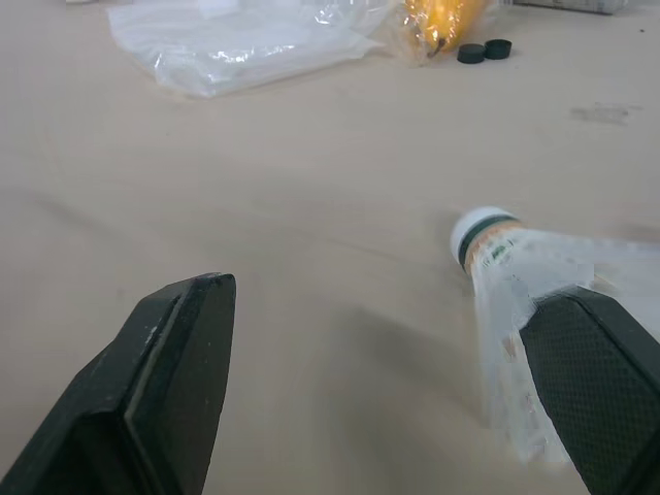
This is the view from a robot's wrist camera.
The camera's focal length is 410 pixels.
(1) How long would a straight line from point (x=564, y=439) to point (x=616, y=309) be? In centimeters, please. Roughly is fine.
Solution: 3 centimeters
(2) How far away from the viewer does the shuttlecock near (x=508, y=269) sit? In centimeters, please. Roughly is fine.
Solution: 10 centimeters
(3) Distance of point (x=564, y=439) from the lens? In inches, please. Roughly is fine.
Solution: 3 inches
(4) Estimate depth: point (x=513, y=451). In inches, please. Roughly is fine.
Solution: 4 inches
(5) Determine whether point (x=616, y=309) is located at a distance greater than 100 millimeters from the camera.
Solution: No
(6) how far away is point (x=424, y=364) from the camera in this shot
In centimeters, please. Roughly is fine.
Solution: 12 centimeters
